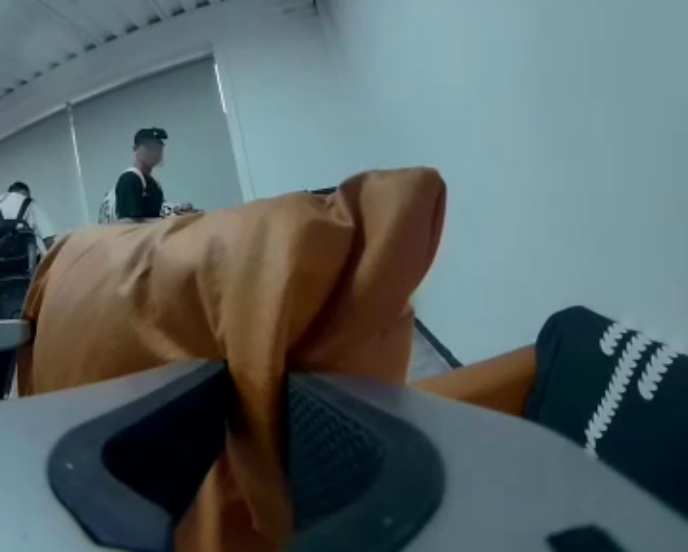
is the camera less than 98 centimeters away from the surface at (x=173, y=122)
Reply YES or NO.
NO.
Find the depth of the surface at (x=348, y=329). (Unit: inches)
4.4 inches.
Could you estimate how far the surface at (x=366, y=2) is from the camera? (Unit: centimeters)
129.9 centimeters.
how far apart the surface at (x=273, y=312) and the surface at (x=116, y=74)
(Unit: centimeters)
317.6 centimeters.
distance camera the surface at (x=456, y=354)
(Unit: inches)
63.8 inches.
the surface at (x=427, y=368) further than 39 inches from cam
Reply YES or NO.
YES.
